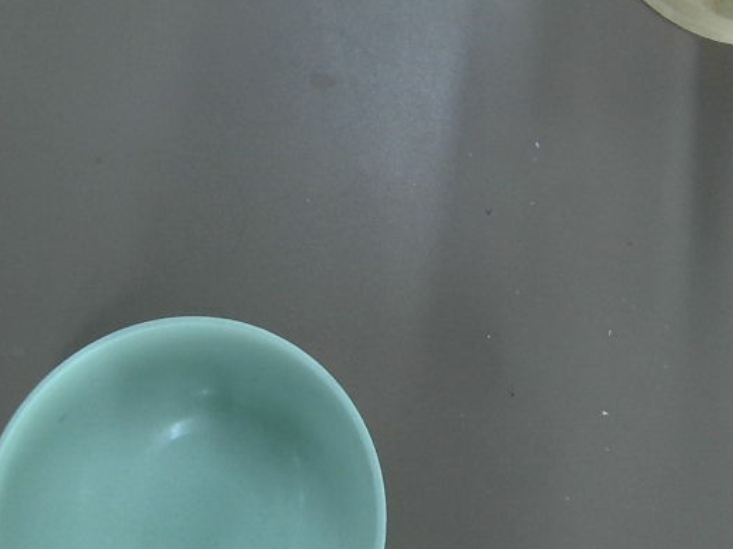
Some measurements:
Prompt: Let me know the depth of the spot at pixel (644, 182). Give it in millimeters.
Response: 327 mm

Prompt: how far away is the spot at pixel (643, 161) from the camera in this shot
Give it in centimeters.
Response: 33.0 cm

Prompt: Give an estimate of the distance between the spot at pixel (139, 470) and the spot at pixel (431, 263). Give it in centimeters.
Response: 15.5 cm

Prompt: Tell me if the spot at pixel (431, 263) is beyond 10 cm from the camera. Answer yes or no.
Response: yes

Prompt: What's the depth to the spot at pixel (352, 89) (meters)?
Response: 0.320 m

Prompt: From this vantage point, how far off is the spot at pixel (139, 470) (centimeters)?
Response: 26.0 cm

